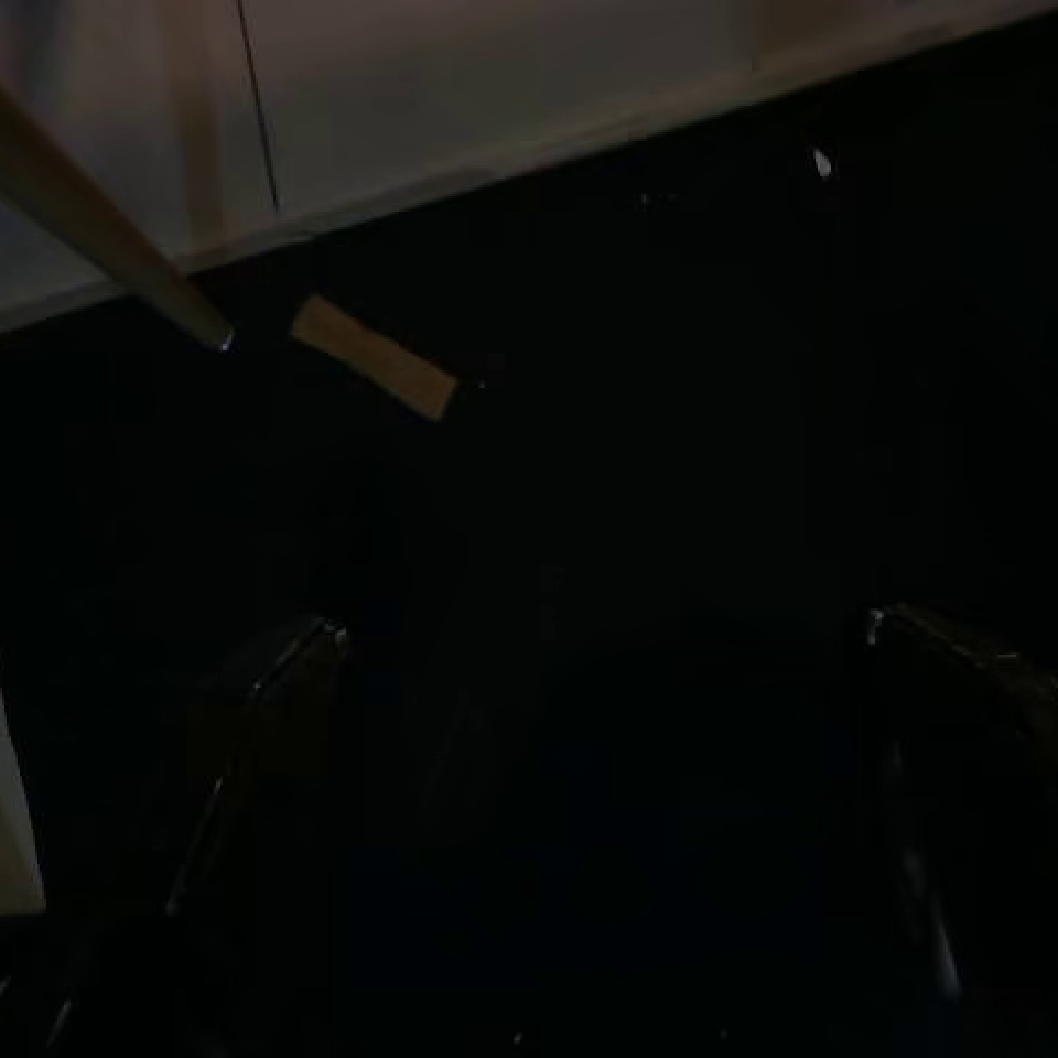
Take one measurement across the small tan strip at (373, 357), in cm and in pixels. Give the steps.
Real size ≈ 14.3 cm
Edges: (301, 313), (448, 402)
Size in the image = √((448 - 301)² + (402 - 313)²) = 172 px
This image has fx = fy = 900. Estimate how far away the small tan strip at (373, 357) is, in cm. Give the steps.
Distance from the camera = focal length · real size / size in the image = 900 · 14.3 / 172 = 74.8 cm
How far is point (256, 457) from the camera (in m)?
0.733
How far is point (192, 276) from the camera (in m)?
0.738
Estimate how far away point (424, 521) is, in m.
0.708
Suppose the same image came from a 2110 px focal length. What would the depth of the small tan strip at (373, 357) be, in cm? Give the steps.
Distance from the camera = focal length · real size / size in the image = 2110 · 14.3 / 172 = 175.4 cm
